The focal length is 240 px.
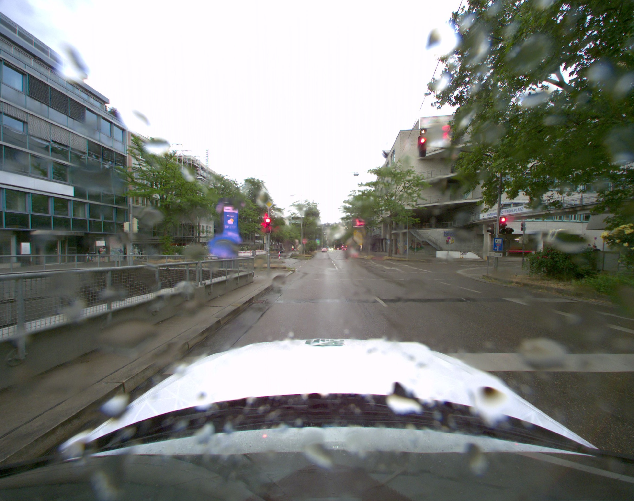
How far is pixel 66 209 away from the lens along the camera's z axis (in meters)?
26.6

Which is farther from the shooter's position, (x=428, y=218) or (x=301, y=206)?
(x=428, y=218)

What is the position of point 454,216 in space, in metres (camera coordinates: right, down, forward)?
(24.87, -6.10, 44.51)

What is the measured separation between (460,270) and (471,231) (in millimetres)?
23891

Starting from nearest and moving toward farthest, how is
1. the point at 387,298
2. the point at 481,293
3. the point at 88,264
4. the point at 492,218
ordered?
the point at 387,298 < the point at 481,293 < the point at 88,264 < the point at 492,218

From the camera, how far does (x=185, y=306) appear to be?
18.0ft

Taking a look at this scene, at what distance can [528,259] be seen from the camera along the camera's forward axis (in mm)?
10973

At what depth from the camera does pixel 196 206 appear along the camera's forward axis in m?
29.6

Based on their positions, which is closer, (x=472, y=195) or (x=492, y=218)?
(x=492, y=218)

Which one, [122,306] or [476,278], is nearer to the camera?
[122,306]

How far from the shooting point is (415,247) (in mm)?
43977

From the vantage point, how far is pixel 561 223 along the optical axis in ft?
108

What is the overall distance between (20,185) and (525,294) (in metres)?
32.2

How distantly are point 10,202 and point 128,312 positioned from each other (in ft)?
87.9

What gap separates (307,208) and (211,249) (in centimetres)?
2098

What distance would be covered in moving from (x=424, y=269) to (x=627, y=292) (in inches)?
455

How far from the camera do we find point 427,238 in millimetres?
40157

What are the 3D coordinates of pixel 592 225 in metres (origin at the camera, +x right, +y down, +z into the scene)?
(23.01, -1.96, 20.16)

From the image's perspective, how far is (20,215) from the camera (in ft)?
60.4

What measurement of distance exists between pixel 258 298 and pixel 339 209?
4054cm

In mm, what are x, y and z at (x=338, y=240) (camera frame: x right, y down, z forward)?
(3016, -1486, 42132)

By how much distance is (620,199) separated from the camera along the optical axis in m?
15.4

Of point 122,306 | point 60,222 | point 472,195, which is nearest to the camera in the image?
point 122,306
